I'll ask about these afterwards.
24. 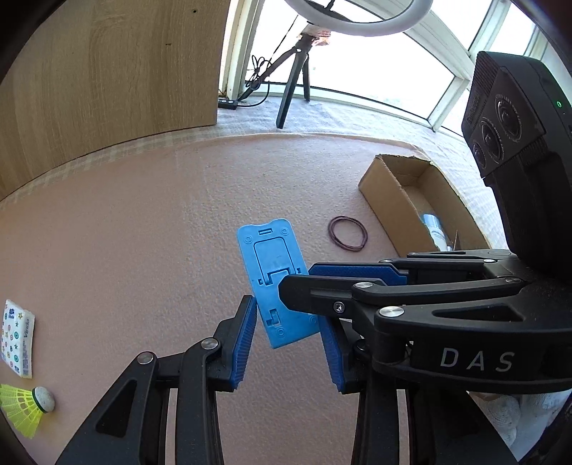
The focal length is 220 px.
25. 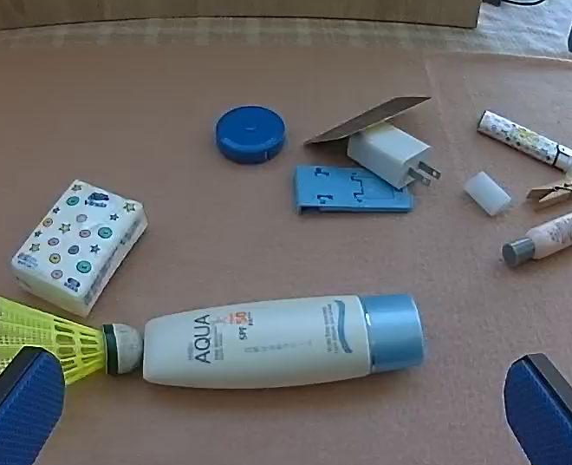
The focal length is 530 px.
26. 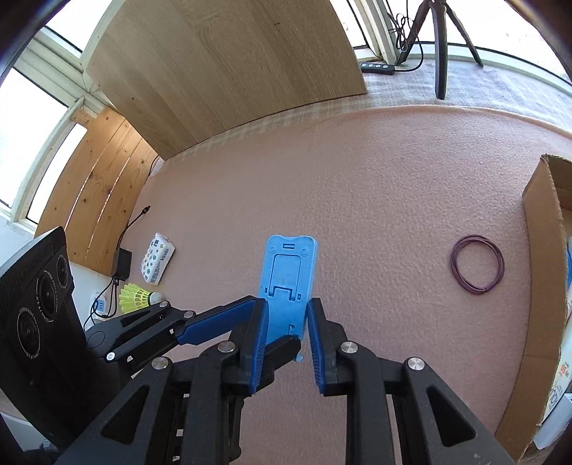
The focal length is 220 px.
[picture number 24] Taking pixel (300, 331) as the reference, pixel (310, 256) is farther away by eleven centimetres.
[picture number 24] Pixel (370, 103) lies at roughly fifty-six centimetres from the camera.
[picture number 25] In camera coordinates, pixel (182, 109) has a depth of forty centimetres.
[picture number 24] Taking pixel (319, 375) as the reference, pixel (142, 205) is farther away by four centimetres.
